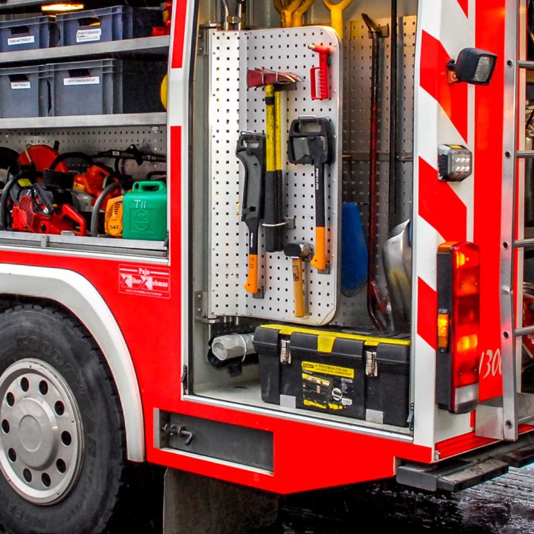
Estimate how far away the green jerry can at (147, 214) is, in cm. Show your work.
Edges: (144, 180), (144, 240)
True size ≈ 24.4 cm
Apparent size = 240 - 180 = 60 px
Focal length ≈ 1130 px
Depth = focal length × true size / apparent size = 1130 × 24.4 / 60 = 459.5 cm
